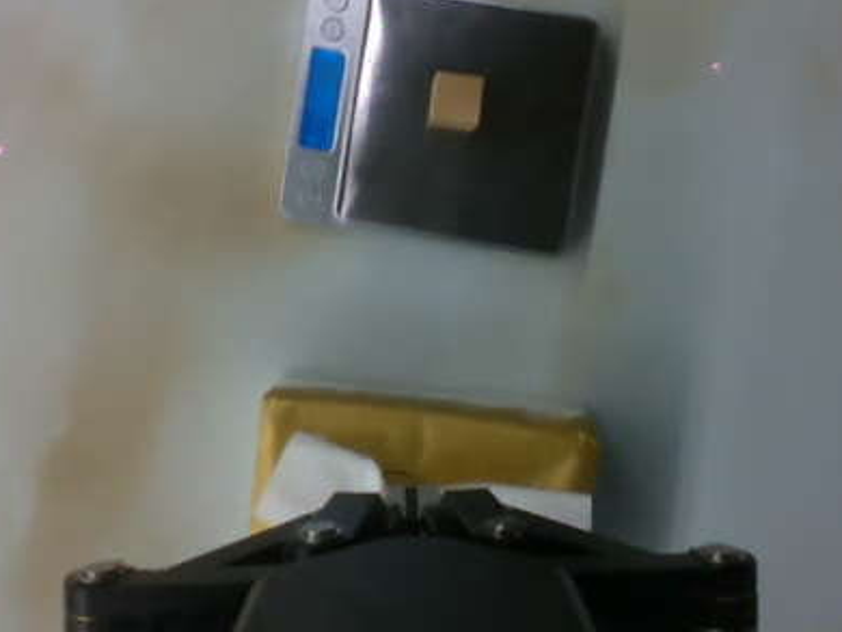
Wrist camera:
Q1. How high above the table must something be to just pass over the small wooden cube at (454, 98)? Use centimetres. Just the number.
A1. 3.1

